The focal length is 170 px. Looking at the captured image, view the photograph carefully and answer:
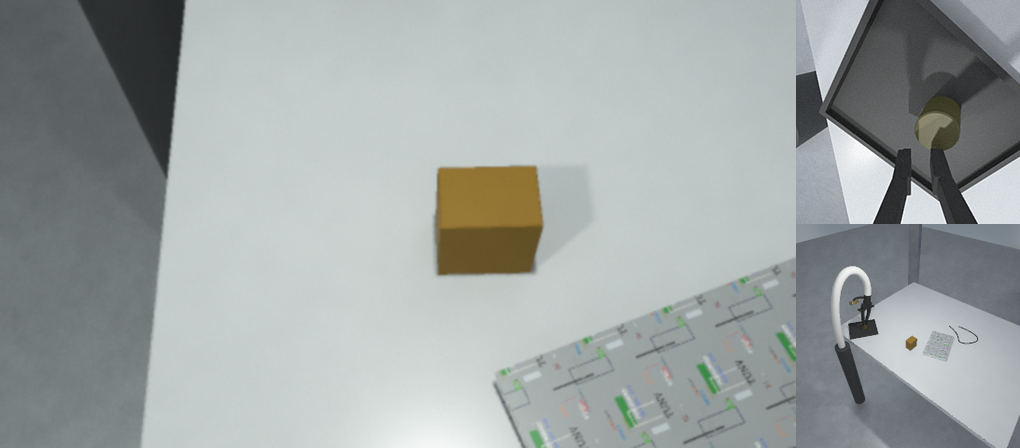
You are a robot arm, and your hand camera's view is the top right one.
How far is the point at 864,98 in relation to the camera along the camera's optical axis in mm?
188

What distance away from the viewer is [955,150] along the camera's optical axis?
182 mm

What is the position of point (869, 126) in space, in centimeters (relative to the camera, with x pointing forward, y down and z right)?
(20.2, 1.8, -4.5)

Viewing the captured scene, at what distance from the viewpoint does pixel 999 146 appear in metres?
0.166

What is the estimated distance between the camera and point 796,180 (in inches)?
59.22

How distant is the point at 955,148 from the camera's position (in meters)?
0.181

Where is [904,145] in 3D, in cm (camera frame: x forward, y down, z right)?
(19.8, 4.0, -0.4)

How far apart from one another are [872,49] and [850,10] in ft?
0.117

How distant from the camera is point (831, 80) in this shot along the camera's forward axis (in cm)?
19.4

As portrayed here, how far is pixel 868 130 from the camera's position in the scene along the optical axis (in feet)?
0.670

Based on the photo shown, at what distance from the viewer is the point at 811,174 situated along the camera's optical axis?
1410mm

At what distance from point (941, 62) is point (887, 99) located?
6.6 cm

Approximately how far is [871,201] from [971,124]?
0.659ft

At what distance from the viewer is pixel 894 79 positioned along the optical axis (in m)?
0.170

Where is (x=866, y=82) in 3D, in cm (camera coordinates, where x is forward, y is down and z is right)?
(18.0, -3.0, -4.2)
